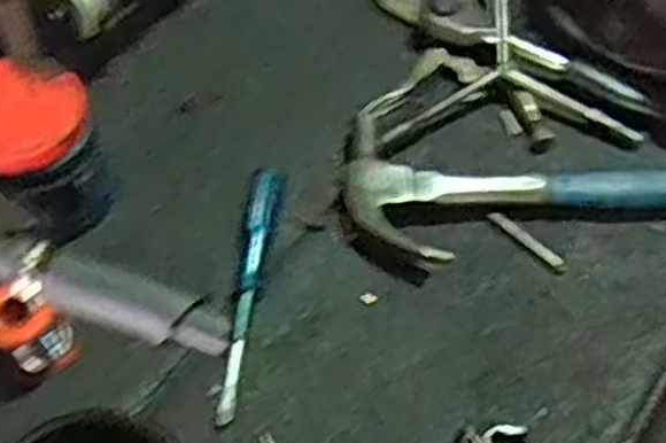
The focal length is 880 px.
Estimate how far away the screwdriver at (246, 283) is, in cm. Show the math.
Opposite edges: (271, 167), (215, 423)
Physical size across the view ≈ 19.1 cm
Size in pixels = √((271 − 215)² + (423 − 167)²) = 262 px
Distance = focal length × physical size / size in pixels = 880 × 19.1 / 262 = 64.2 cm
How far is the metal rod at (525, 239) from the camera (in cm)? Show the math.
Opposite edges: (490, 213), (564, 270)
Physical size across the view ≈ 7.3 cm
Size in pixels = √((564 − 490)² + (270 − 213)²) = 93 px
Distance = focal length × physical size / size in pixels = 880 × 7.3 / 93 = 69.1 cm
